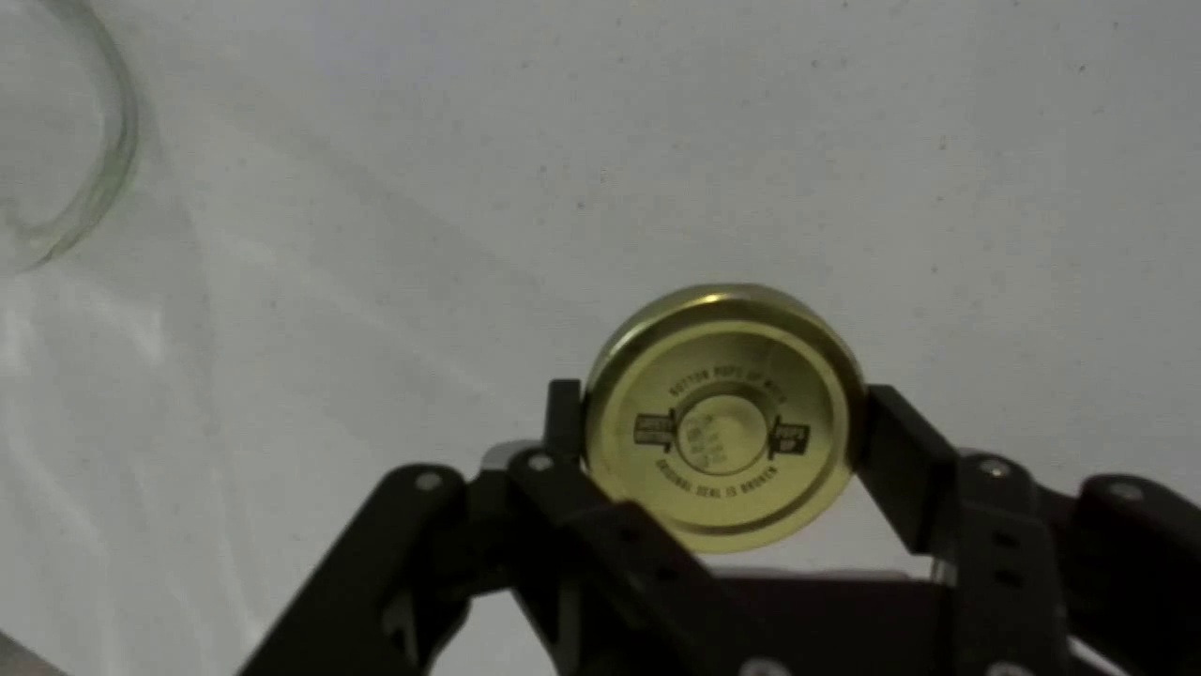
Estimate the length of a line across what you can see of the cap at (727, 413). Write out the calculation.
Actual size ~ 6.7 cm
Edges: (613, 336), (842, 491)
Size in pixels = sqrt((842 - 613)**2 + (491 - 336)**2) = 277 px
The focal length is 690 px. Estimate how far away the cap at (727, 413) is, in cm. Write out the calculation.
Distance = focal length * actual size / size in pixels = 690 * 6.7 / 277 = 16.7 cm
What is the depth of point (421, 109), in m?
0.184
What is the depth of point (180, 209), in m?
0.200
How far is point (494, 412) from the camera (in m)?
0.225
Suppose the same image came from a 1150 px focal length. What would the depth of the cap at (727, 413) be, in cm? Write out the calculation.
Distance = focal length * actual size / size in pixels = 1150 * 6.7 / 277 = 27.8 cm
